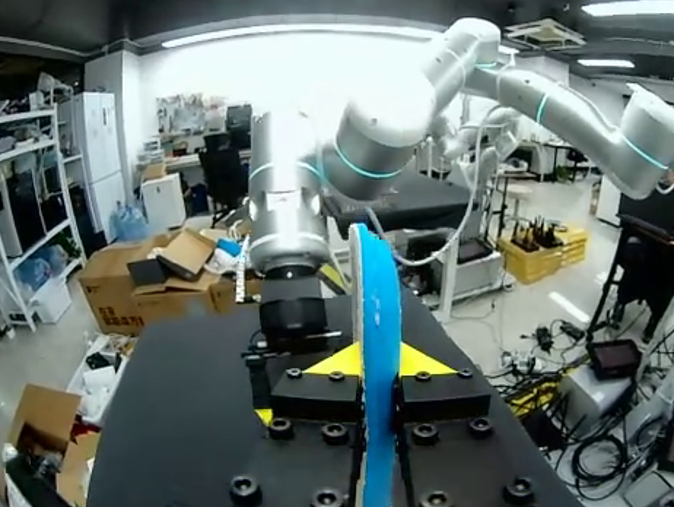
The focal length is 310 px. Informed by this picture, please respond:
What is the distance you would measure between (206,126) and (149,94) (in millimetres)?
1213

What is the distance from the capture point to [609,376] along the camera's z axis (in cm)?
74.8

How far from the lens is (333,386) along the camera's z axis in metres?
0.084

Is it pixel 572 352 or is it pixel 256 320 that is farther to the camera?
pixel 572 352

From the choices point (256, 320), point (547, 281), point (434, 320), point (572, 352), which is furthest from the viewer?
point (547, 281)

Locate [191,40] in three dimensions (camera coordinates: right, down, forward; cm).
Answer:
(-233.9, -308.4, 344.9)

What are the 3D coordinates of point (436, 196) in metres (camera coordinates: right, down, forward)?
(0.495, -0.284, 1.463)

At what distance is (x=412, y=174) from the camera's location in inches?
75.71

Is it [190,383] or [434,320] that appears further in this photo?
[434,320]

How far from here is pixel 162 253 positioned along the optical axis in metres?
1.271

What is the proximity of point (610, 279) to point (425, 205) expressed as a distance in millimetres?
1150

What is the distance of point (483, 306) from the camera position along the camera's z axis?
1.835 meters

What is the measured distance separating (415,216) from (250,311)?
87.5 centimetres

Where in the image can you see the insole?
(378, 430)

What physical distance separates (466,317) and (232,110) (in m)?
4.010

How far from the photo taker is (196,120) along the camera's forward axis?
4.110 metres

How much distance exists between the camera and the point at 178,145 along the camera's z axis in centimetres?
419.4

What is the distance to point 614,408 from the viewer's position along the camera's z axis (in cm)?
71.3
